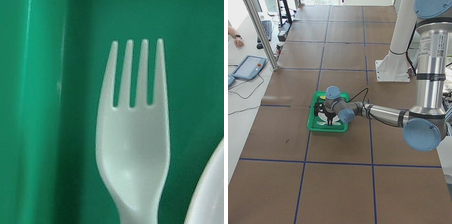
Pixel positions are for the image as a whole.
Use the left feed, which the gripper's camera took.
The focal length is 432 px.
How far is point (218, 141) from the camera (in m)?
0.178
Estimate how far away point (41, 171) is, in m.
0.166
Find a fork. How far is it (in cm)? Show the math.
Location: (134, 138)
Edges: (96, 153), (169, 153)
Size in pixels = 169 - 96 = 73 px
Real size ~ 2.4 cm
Distance from the camera = focal length * real size / size in pixels = 432 * 2.4 / 73 = 14.2 cm
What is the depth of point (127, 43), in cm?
17.8
